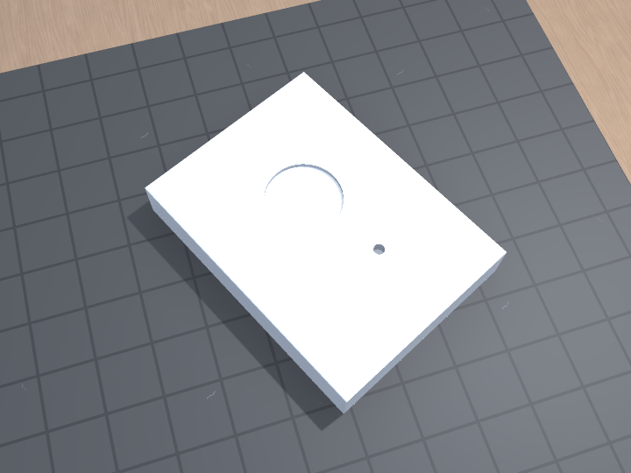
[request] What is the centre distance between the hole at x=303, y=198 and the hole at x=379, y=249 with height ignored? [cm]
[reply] 5.9
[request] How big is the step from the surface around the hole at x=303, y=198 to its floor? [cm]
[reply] 0.3
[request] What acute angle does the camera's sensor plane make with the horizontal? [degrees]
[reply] 26
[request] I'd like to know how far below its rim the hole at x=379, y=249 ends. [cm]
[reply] 0.8
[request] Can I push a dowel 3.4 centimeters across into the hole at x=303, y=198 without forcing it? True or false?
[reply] true
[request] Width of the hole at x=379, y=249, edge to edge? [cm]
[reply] 0.7
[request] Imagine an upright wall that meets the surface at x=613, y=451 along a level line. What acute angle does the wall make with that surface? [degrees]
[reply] 90
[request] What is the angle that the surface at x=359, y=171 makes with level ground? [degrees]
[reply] 0
